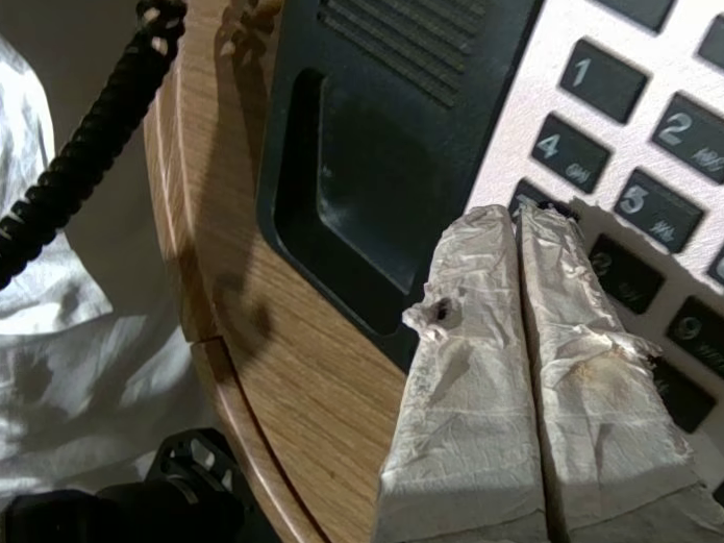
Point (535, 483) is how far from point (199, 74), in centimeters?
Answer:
21.8 centimeters
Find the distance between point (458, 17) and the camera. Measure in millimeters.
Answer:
131 millimeters
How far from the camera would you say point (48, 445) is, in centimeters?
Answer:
67.9 centimeters
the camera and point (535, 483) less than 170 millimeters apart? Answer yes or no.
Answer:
Yes
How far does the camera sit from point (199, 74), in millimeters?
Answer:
253 millimeters
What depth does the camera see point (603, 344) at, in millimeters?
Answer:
88 millimeters
